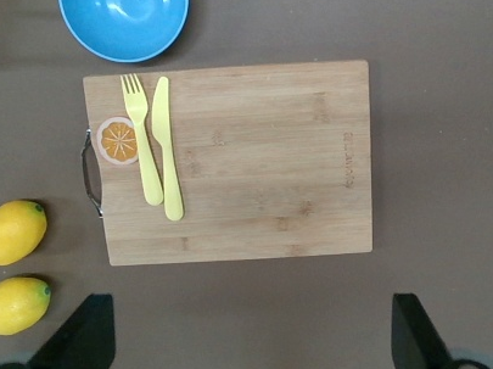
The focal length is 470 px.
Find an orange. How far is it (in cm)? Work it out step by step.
Location: (116, 139)
Opposite edges: (116, 117), (116, 163)
Apparent size = 163 - 117 = 46 px
Actual size: about 5.5 cm
Distance = focal length * actual size / apparent size = 470 * 5.5 / 46 = 56.2 cm
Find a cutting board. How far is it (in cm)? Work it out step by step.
Location: (273, 154)
Opposite edges: (99, 170), (369, 156)
Apparent size = sqrt((369 - 99)^2 + (170 - 156)^2) = 270 px
Actual size: about 32.1 cm
Distance = focal length * actual size / apparent size = 470 * 32.1 / 270 = 55.9 cm
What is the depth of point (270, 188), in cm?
56.6
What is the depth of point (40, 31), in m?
0.541
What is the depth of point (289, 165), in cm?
56.0
